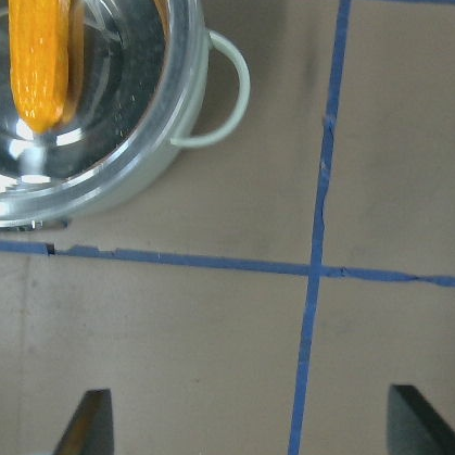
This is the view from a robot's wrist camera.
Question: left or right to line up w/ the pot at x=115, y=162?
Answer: left

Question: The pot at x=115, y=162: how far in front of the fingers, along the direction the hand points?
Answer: 144 mm

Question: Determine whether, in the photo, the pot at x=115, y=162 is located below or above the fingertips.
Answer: above

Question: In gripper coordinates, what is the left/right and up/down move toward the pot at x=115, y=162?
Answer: left: 67 mm and up: 77 mm

